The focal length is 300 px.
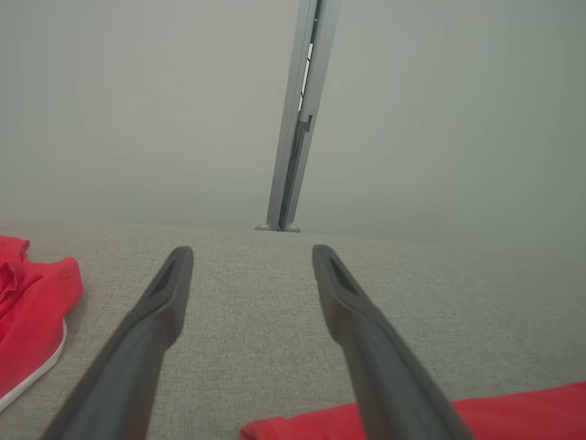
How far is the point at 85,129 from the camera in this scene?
55.9 cm

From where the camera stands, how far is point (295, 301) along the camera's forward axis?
299 millimetres

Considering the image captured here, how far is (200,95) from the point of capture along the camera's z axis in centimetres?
58.0

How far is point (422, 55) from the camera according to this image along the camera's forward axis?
0.640m

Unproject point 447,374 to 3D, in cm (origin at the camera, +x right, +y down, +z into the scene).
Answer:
(12.1, 12.3, 25.6)

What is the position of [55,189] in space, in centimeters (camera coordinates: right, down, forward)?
(-51.3, -6.6, 59.7)

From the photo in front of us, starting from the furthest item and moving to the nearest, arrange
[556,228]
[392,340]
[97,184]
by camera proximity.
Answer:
1. [556,228]
2. [97,184]
3. [392,340]

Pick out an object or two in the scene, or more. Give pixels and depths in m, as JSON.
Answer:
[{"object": "garment", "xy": [538, 403], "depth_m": 0.246}]

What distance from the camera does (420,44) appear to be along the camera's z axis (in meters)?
0.629

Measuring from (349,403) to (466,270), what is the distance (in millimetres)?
305

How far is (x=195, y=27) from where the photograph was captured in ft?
1.725

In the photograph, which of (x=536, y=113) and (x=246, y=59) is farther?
(x=536, y=113)

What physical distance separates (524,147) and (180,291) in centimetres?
92.5

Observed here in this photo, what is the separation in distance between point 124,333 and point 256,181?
0.631 m

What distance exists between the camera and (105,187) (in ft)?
2.037

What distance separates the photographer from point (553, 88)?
2.359ft

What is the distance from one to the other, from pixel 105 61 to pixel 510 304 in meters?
0.724

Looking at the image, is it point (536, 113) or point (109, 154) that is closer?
point (109, 154)
